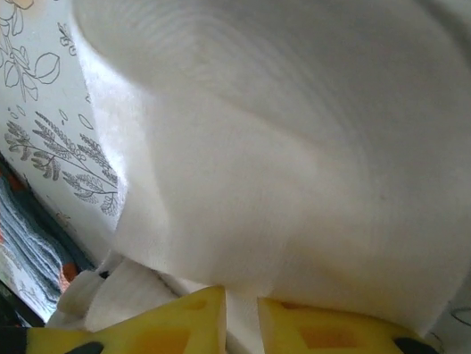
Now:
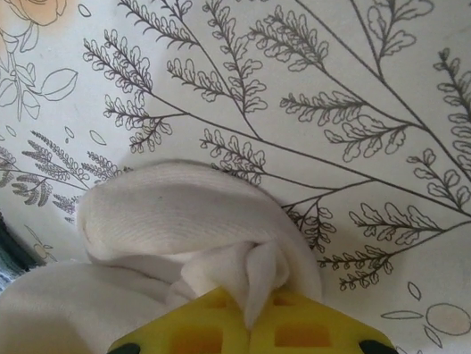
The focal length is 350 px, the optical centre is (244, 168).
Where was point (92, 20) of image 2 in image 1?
[60, 3]
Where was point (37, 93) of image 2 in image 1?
[32, 76]
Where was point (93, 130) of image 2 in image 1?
[81, 114]
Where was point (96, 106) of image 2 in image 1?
[79, 91]
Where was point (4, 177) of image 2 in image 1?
[25, 152]
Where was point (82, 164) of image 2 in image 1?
[78, 146]
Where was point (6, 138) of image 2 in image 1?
[19, 116]
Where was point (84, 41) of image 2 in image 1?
[58, 25]
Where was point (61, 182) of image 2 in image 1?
[66, 161]
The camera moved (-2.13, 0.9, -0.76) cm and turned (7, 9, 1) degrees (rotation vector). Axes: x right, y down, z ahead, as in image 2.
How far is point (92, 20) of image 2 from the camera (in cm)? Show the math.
Same point in image 1: (60, 3)
Lens distortion: small
With the camera's turn undone = (60, 3) rotated by (-7, -9, -1) degrees = (-8, 43)
Shift in x = -8 - 92 = -100 px
Pixels from centre = -8 - 244 = -252 px
Depth = (focal length · move right - pixels from centre · move ahead) / shift = (350 · (-2.13) - (-252) · (-0.76)) / (-100) = (-745.5 - 191.52) / (-100) = -937.02 / (-100) = 9.4 cm
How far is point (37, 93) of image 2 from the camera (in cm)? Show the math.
Same point in image 1: (32, 76)
Lens distortion: small
With the camera's turn undone = (32, 76) rotated by (-7, -9, -1) degrees = (-46, 117)
Shift in x = -46 - 37 = -83 px
Pixels from centre = -46 - 244 = -290 px
Depth = (focal length · move right - pixels from centre · move ahead) / shift = (350 · (-2.13) - (-290) · (-0.76)) / (-83) = (-745.5 - 220.4) / (-83) = -965.9 / (-83) = 11.6 cm
